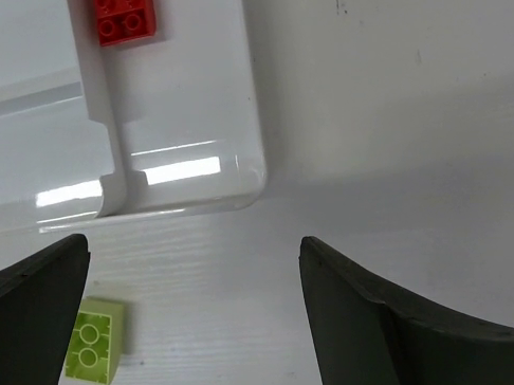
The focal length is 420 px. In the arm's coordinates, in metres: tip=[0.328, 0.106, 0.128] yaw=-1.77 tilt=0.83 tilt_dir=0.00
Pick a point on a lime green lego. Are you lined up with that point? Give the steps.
Lime green lego: at (96, 342)
Going straight down, the gripper lands at: (238, 212)
Offset right in the image ≈ -0.087 m
Offset up in the image ≈ -0.084 m
Image right, in the arm's axes = (cos(yaw), sin(yaw)) = (cos(-1.77), sin(-1.77)) = (-0.198, -0.980)
Image up, in the arm's axes = (-sin(yaw), cos(yaw)) = (0.980, -0.198)
Move = offset right × image right + offset up × image up = -0.087 × (-0.198, -0.980) + (-0.084) × (0.980, -0.198) = (-0.065, 0.102) m
Target = tip + move = (0.328, 0.106) + (-0.065, 0.102) = (0.263, 0.208) m
Length of the move = √((-0.065)² + 0.102²) = 0.121 m
Lined up (within 0.02 m)? 0.121 ≥ 0.02, so no
